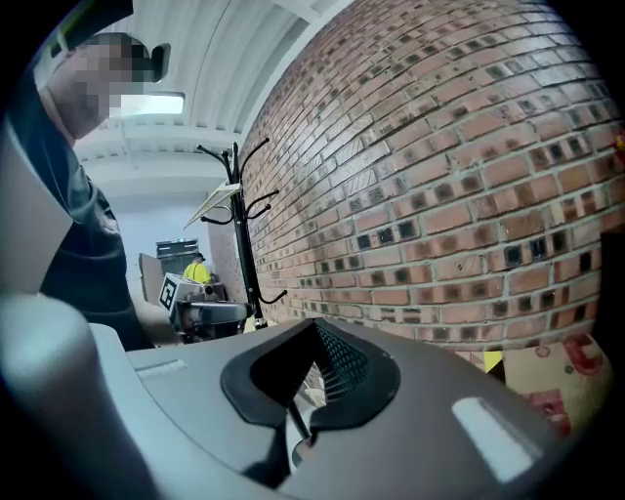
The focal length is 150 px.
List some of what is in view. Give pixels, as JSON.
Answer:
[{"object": "hanger", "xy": [217, 200]}]

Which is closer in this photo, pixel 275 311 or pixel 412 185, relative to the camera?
pixel 412 185

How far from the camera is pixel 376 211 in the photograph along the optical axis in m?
0.415

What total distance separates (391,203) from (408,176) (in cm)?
8.8

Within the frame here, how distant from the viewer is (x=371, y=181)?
0.412 metres

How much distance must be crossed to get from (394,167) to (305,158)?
0.416 meters

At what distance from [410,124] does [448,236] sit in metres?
0.315

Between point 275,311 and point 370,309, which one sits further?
point 275,311

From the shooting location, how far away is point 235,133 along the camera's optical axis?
59.21 inches

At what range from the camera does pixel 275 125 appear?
0.781 m

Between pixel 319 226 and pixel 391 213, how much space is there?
0.954 feet

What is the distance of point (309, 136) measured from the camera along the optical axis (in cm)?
58.1

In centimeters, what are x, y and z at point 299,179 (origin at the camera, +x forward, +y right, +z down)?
(66.4, -7.5, -31.8)

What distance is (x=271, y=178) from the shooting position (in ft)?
2.834

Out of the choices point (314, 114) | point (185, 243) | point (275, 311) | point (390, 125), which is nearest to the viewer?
point (390, 125)

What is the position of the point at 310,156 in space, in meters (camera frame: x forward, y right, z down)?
(0.592, -0.023, -0.393)

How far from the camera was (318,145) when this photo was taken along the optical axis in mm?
547

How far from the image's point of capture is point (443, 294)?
0.294 meters
